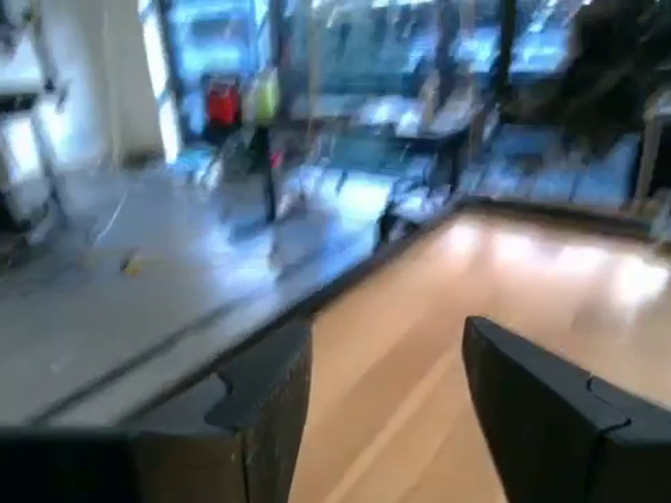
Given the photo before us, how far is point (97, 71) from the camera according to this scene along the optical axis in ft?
14.187

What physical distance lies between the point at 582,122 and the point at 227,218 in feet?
11.280

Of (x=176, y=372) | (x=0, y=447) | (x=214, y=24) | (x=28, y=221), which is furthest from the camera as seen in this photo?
(x=214, y=24)

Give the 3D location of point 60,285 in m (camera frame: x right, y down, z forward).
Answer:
(-1.616, 0.202, 2.685)

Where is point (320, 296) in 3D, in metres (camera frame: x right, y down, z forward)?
(-0.017, 0.053, 0.532)

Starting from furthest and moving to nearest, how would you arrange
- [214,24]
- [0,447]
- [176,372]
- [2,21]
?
[214,24], [2,21], [176,372], [0,447]

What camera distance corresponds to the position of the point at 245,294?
8.204 ft

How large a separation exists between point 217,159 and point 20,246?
205.5 cm

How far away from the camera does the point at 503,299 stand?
534mm

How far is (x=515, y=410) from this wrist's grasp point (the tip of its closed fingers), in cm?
3.7

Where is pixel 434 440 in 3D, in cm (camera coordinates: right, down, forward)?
(7.6, 14.6, 34.4)

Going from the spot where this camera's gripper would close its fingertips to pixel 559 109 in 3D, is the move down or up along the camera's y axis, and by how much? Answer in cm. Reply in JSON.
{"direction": "up", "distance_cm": 16.1}

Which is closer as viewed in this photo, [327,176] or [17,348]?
[17,348]

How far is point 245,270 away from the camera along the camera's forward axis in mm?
2773

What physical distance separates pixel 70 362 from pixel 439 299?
1.963 m

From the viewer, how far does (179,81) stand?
4.491 metres

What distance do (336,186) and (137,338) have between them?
240.0cm

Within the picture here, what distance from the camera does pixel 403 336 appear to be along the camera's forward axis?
474 mm

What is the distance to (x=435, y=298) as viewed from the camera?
54.4 centimetres

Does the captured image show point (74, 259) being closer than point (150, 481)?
No

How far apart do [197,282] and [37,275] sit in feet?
3.510

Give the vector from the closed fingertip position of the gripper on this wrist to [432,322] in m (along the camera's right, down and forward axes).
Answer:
(0.094, 0.057, 0.386)

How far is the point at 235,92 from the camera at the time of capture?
2.708 m

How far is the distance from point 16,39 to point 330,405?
3.255 m

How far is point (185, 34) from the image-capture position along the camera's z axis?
4260 mm

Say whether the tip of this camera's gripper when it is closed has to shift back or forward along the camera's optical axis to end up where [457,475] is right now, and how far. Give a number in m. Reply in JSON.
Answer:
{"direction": "forward", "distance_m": 0.204}

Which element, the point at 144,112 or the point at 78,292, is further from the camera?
the point at 144,112
